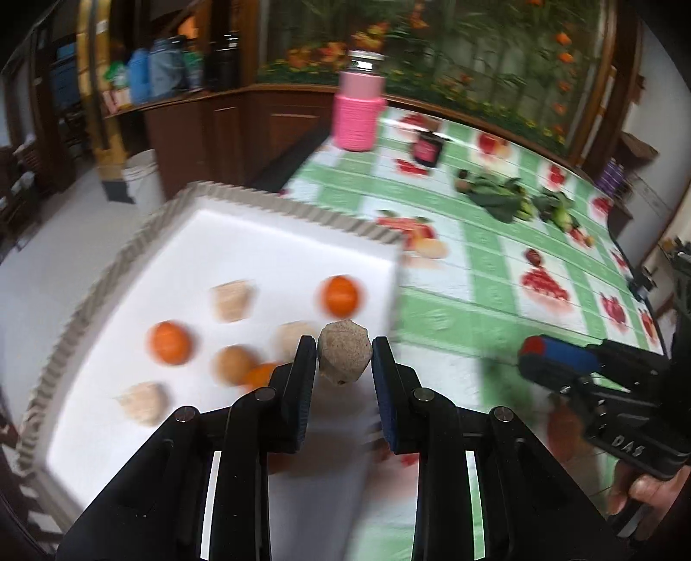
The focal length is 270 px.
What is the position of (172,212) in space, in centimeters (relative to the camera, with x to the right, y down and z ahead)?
(-16.5, -6.7, 21.4)

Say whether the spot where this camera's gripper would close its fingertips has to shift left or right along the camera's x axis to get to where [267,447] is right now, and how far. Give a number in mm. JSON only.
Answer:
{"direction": "left", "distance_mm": 22}

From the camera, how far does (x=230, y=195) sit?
241 mm

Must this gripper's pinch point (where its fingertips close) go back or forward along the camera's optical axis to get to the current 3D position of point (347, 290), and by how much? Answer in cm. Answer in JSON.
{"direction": "forward", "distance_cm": 6.0}

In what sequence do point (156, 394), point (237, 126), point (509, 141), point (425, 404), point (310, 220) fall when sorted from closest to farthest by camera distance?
point (425, 404), point (156, 394), point (310, 220), point (509, 141), point (237, 126)

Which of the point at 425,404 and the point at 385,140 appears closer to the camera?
the point at 425,404

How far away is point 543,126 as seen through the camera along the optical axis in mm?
935

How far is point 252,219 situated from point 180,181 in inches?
56.84

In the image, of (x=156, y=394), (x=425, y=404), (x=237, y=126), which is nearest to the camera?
(x=425, y=404)

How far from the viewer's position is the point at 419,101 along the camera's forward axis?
39.56 inches

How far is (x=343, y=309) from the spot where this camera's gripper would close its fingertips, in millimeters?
62

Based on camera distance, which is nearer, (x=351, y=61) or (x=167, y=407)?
(x=167, y=407)

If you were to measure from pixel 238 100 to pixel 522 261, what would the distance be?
53.96 inches

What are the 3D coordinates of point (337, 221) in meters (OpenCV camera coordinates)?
(-0.005, -0.056, 0.238)

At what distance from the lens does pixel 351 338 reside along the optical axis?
4.52 inches

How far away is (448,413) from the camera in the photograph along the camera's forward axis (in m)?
0.068

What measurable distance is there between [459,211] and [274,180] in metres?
0.261

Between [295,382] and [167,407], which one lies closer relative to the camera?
[295,382]

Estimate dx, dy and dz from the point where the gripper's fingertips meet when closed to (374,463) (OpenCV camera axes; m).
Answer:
(0.021, 0.083, 0.013)

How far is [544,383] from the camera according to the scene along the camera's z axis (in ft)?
0.387

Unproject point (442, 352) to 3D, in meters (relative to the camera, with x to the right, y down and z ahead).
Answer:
(0.082, 0.058, 0.203)

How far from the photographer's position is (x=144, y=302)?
178 millimetres

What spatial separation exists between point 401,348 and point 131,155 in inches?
81.74

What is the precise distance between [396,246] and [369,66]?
0.326 meters

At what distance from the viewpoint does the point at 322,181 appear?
353 mm

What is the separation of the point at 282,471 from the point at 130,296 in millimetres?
185

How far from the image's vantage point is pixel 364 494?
0.423ft
